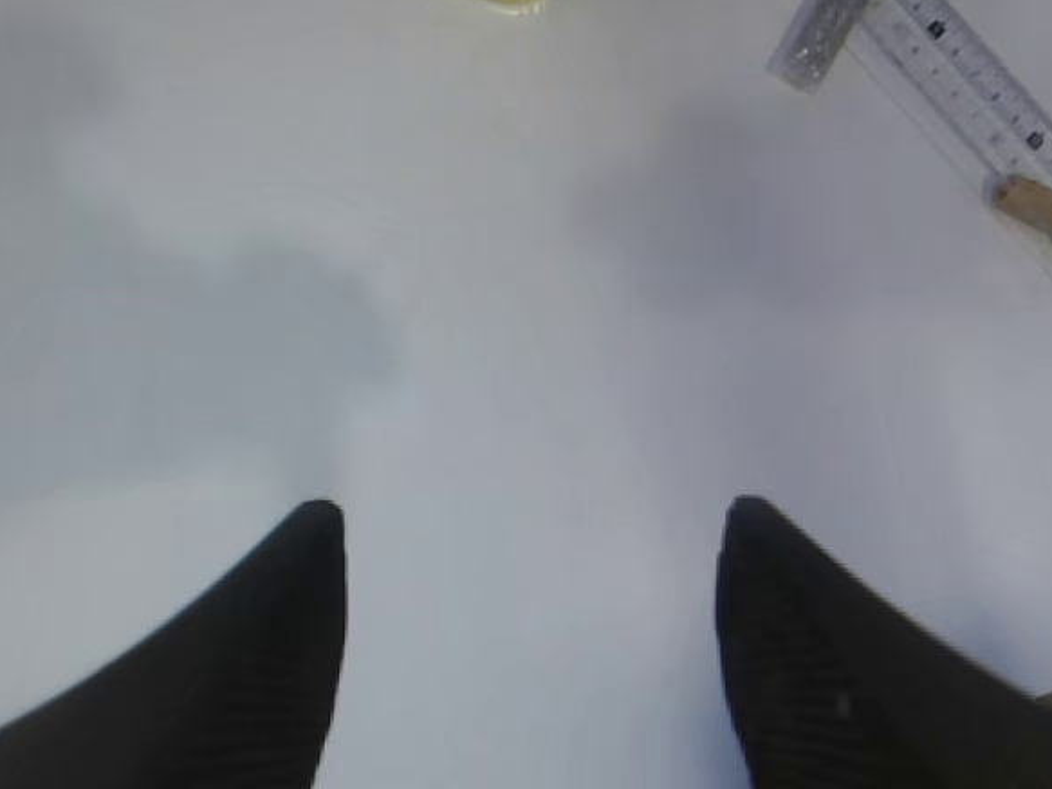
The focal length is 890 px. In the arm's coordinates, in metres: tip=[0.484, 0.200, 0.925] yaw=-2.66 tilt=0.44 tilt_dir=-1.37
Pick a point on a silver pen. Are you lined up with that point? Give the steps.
Silver pen: pixel (838, 4)
Spot straight below the gripper: (458, 451)
Offset right in the picture ≈ 0.131 m
Offset up in the picture ≈ 0.155 m
Picture right, in the arm's axes = (cos(yaw), sin(yaw)) = (cos(-2.66), sin(-2.66)) = (-0.886, -0.463)
Picture up, in the arm's axes = (-sin(yaw), cos(yaw)) = (0.463, -0.886)
Move = offset right · picture right + offset up · picture up = 0.131 · (-0.886, -0.463) + 0.155 · (0.463, -0.886) = (-0.044, -0.198) m
Goal = tip + move = (0.484, 0.200) + (-0.044, -0.198) = (0.440, 0.002) m
Distance to move = √((-0.044)² + (-0.198)²) = 0.203 m
Lined up (within 0.02 m)? 0.203 ≥ 0.02, so no
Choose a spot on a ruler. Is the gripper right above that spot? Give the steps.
Ruler: pixel (959, 67)
Spot straight below the gripper: (458, 451)
Offset right in the picture ≈ 0.175 m
Offset up in the picture ≈ 0.134 m
Picture right, in the arm's axes = (cos(yaw), sin(yaw)) = (cos(-2.66), sin(-2.66)) = (-0.886, -0.463)
Picture up, in the arm's axes = (-sin(yaw), cos(yaw)) = (0.463, -0.886)
Move = offset right · picture right + offset up · picture up = 0.175 · (-0.886, -0.463) + 0.134 · (0.463, -0.886) = (-0.093, -0.200) m
Goal = tip + move = (0.484, 0.200) + (-0.093, -0.200) = (0.391, 0.000) m
Distance to move = √((-0.093)² + (-0.200)²) = 0.221 m
Lined up (within 0.02 m)? 0.221 ≥ 0.02, so no
